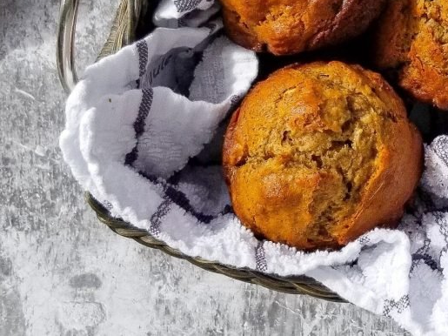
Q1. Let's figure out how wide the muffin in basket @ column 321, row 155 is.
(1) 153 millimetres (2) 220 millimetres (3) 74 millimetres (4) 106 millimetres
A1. 3

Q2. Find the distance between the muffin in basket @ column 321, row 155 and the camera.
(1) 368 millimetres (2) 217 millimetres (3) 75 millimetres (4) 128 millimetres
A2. 1

